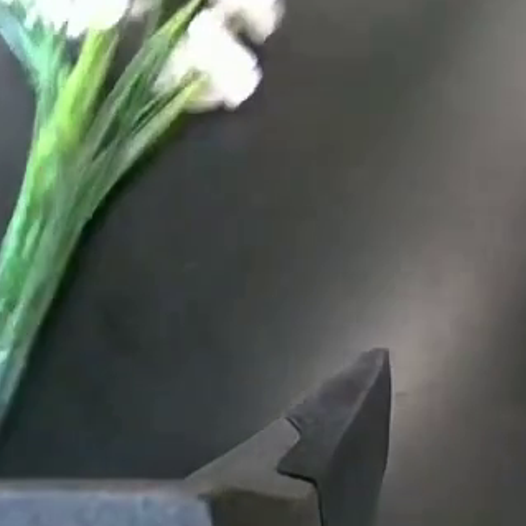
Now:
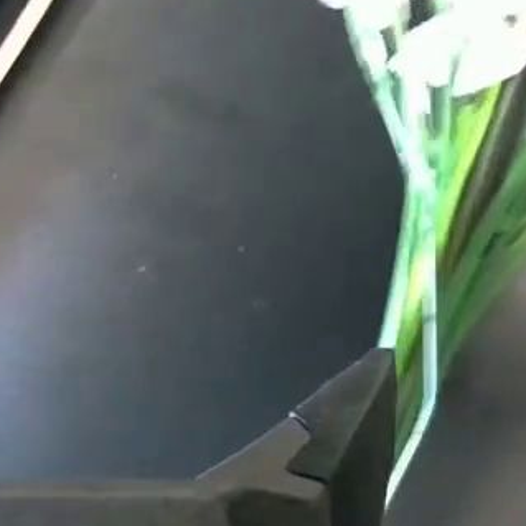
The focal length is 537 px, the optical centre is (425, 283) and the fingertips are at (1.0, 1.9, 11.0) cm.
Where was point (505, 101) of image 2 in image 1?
[112, 41]
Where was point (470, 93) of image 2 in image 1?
[78, 36]
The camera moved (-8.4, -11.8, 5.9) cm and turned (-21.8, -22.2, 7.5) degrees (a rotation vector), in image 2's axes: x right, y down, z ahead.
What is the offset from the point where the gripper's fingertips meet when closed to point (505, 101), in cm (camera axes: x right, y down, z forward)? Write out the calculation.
Same point in image 1: (112, 41)
Lens distortion: small
With the camera's turn undone = (112, 41) rotated by (21.8, 22.2, -7.5) degrees = (264, -160)
Shift in y = -160 - 101 = -261 px
Pixels from centre = -160 - 283 = -443 px
Depth = (focal length * move down - pixels from centre * move ahead) / shift = (537 * (-11.8) - (-443) * 5.9) / (-261) = (-6336.6 - (-2613.7)) / (-261) = -3722.9 / (-261) = 14.3 cm
Right of the camera = (x - centre x) * depth / focal length = (505 - 425) * 14.3 / 537 = 2.1 cm
Down from the camera = (y - centre y) * depth / focal length = (101 - 283) * 14.3 / 537 = -4.8 cm
From the fingertips = (right, down, depth) - fingertips = (2.1, -4.8, 14.3) - (1.0, 1.9, 11.0) = (1.1, -6.7, 3.3) cm
Would closing now pinch that exact spot? no
